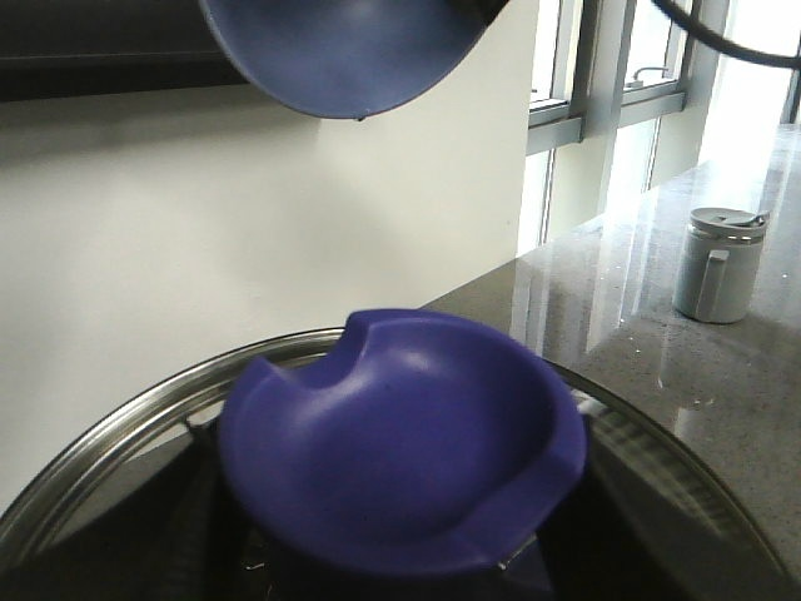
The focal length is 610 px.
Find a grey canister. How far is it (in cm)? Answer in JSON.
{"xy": [724, 238], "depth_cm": 72.1}
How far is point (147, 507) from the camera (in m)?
0.072
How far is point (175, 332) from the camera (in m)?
0.516
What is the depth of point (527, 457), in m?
0.091
